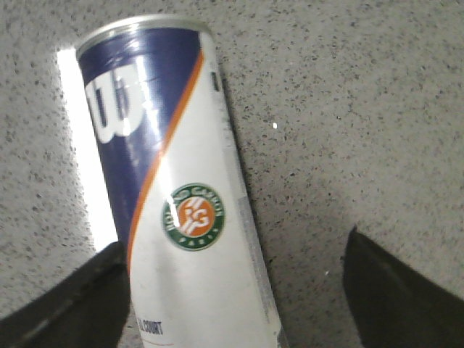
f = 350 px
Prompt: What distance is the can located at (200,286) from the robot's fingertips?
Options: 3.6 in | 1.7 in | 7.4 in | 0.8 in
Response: 1.7 in

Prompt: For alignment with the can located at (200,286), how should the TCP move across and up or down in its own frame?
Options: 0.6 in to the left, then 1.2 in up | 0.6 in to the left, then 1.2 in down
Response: 0.6 in to the left, then 1.2 in down

